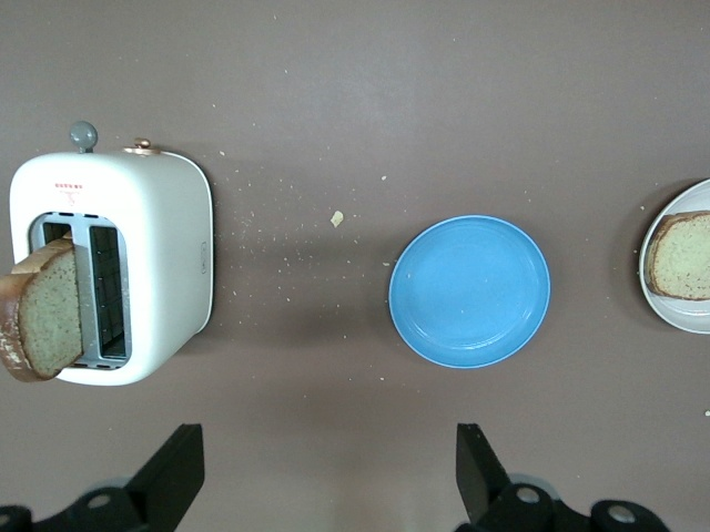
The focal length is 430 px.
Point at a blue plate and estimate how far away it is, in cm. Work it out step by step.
Position in the image: (469, 292)
Endpoints: (388, 292), (550, 292)
Apparent span = 550 - 388 = 162 px
Real span ≈ 19.9 cm
Depth = focal length · real span / apparent span = 430 · 19.9 / 162 = 52.8 cm
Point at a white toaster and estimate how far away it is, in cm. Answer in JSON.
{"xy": [145, 272], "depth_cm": 38.9}
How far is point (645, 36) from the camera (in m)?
0.474
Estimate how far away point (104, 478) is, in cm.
63.6
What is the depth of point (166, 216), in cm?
40.8
